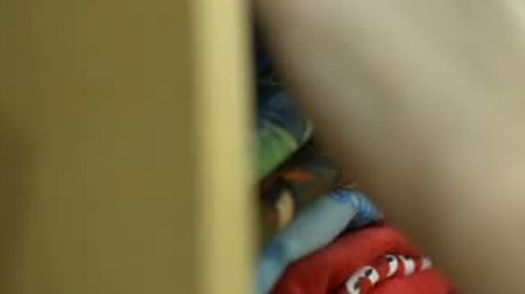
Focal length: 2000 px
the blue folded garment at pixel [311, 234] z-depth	68.4 centimetres
